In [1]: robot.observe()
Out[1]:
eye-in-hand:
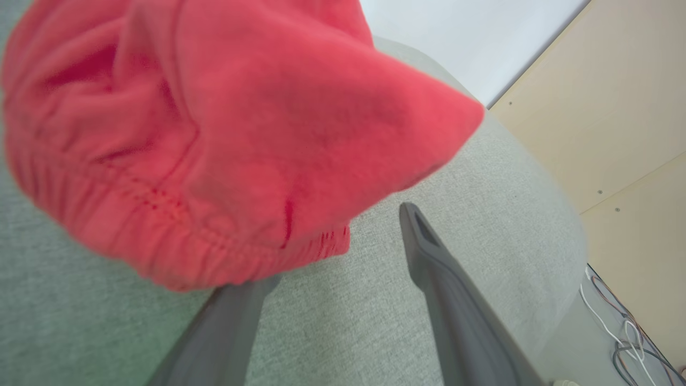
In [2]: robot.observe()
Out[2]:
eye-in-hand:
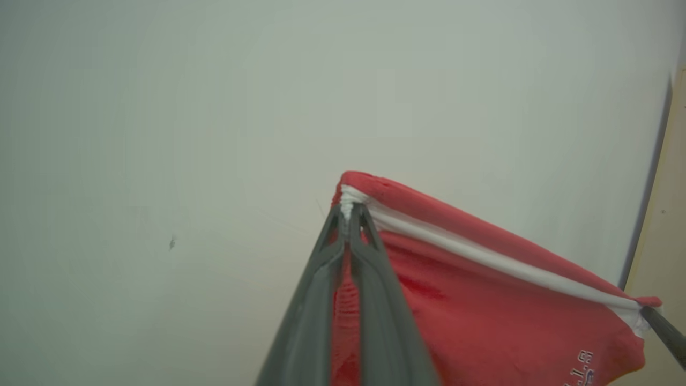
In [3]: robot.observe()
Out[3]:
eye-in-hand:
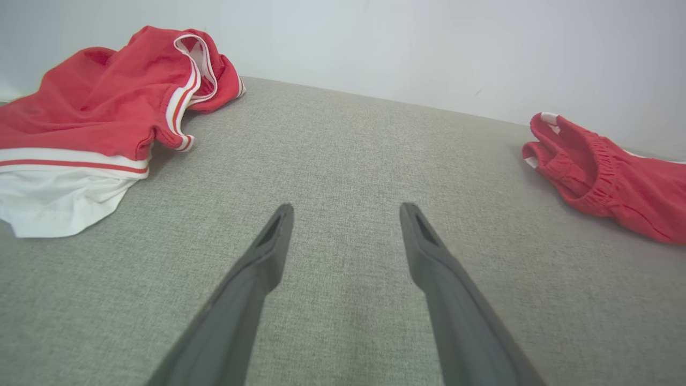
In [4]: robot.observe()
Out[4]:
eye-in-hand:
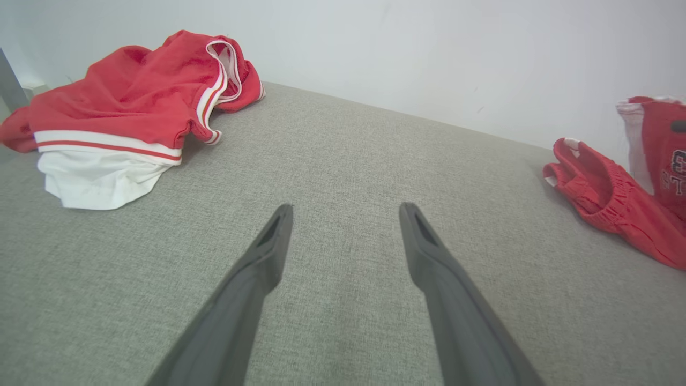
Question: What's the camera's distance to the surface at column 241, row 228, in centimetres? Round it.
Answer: I'd estimate 20cm.

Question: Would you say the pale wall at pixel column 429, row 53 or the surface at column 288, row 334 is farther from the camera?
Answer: My answer is the pale wall at pixel column 429, row 53.

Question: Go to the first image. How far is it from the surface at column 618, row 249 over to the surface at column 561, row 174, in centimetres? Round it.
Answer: The distance is about 35cm.

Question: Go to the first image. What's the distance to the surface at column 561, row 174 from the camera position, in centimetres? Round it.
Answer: Somewhere near 102cm.

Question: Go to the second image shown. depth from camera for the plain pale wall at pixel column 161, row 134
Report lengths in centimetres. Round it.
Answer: 31cm or so.

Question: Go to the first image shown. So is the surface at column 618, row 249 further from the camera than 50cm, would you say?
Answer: Yes.

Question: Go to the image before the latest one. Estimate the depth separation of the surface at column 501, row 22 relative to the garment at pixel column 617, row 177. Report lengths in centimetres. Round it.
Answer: That's about 25cm.

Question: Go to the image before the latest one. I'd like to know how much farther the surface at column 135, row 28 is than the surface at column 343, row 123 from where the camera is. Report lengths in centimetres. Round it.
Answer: The surface at column 135, row 28 sits 23cm further back.

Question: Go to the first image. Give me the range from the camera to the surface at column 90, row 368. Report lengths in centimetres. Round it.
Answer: Approximately 8cm.

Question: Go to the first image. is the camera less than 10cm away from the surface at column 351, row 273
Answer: No.

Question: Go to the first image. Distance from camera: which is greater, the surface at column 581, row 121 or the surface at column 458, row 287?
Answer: The surface at column 581, row 121.

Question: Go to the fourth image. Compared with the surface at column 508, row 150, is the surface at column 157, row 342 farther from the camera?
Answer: No.

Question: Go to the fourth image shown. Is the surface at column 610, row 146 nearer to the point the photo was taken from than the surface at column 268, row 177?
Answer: No.

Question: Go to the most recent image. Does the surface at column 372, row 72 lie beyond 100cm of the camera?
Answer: No.

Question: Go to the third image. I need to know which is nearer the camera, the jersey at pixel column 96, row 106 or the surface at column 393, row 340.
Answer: Looks like the surface at column 393, row 340.

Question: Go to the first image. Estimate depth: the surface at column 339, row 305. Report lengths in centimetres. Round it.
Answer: Approximately 13cm.

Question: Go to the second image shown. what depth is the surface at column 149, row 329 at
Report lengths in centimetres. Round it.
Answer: I'd say 31cm.

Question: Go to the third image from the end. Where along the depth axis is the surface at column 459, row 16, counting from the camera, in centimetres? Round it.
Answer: Maybe 45cm.

